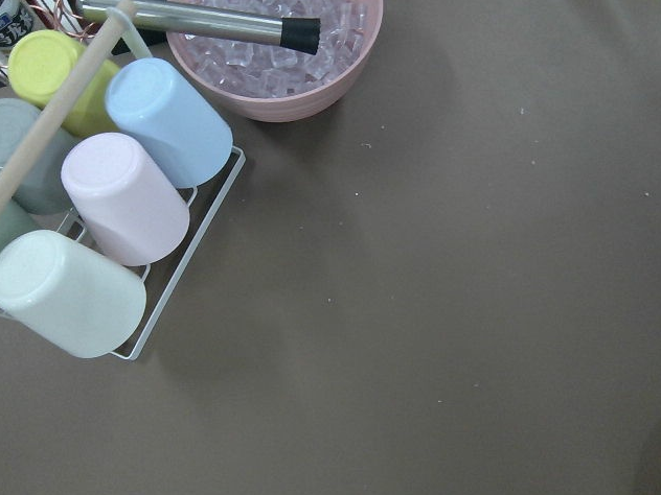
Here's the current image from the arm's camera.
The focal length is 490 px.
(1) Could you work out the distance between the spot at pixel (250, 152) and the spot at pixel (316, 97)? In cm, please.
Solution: That's roughly 10.7 cm.
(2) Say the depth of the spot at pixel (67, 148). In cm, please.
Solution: Somewhere near 38.4 cm.
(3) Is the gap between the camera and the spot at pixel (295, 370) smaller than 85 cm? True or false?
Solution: True
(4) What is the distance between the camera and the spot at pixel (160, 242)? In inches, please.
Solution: Roughly 14.9 in.
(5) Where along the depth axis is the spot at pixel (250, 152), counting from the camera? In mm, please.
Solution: Depth: 502 mm.
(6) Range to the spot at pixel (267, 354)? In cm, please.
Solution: The spot at pixel (267, 354) sits about 44.4 cm away.
